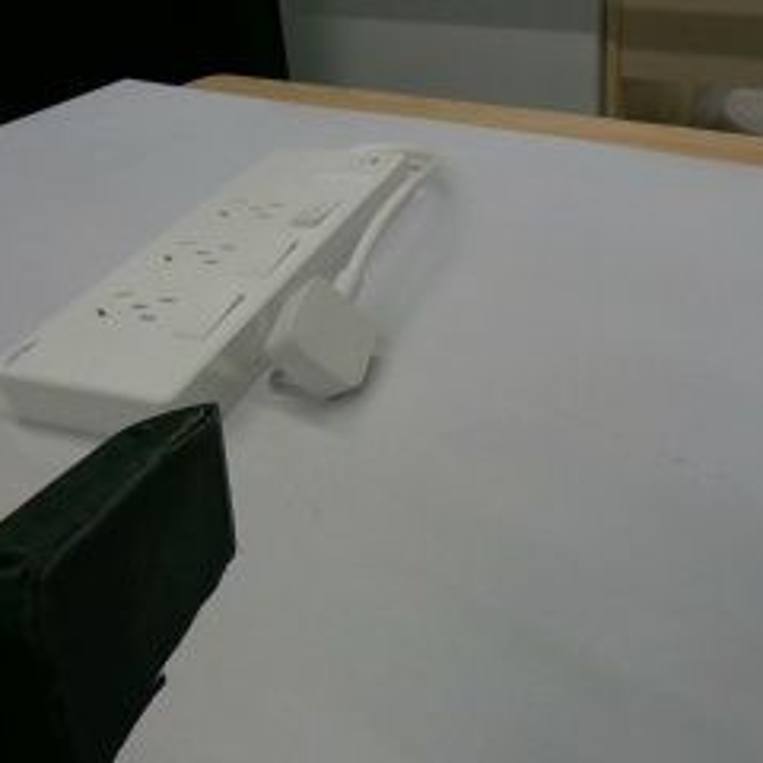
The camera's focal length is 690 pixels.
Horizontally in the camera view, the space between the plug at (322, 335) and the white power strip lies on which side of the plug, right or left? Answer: left
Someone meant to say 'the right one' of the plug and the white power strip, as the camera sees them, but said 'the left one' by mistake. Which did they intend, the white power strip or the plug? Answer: the plug
